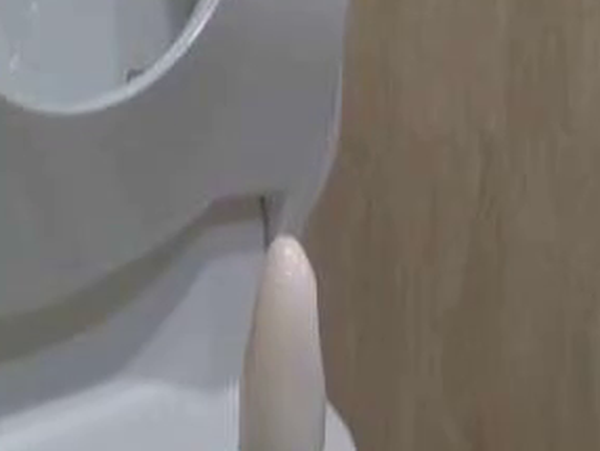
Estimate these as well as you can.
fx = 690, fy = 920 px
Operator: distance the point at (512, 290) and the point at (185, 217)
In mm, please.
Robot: About 444 mm apart.
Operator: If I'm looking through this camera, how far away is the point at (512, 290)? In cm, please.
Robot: 69.1 cm, roughly.
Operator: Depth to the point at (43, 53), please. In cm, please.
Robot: Its depth is about 32.2 cm.
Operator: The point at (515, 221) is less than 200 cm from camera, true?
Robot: Yes
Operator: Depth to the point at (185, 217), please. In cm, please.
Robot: I'd say 34.0 cm.
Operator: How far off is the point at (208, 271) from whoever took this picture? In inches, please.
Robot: That's 14.8 in.
